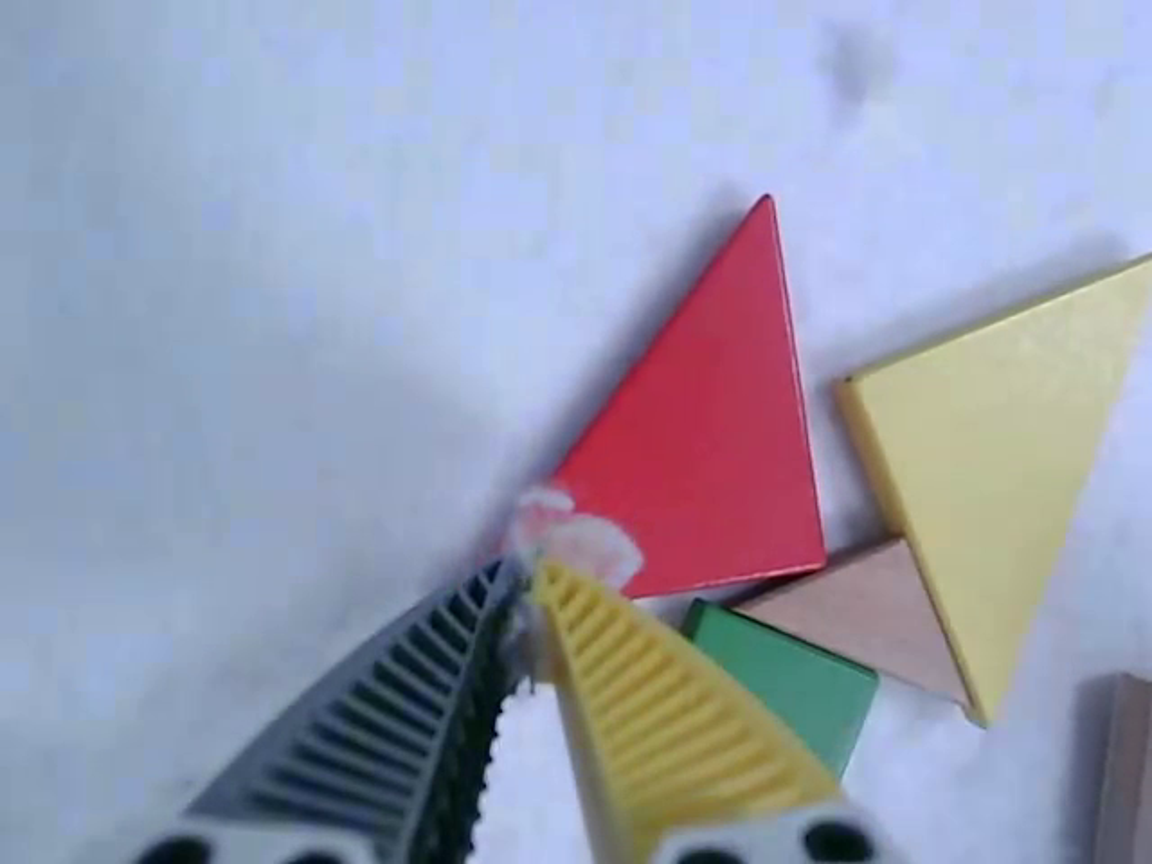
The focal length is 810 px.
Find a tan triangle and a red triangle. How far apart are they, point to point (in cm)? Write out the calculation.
Tan triangle: at (868, 612), depth ≈ 14.4 cm
Red triangle: at (706, 441), depth ≈ 14.1 cm
Difference across the image ≈ 4.2 cm
Depth difference = 14.4 - 14.1 = 0.3 cm
Distance = √(difference across the image² + depth difference²) = √(4.2² + 0.3²) = 4.2 cm
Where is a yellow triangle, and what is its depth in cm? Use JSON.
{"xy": [990, 450], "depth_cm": 14.5}
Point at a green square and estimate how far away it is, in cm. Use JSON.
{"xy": [792, 677], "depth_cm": 14.2}
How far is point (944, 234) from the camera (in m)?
0.155
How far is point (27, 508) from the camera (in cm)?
14.0
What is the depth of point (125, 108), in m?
0.143
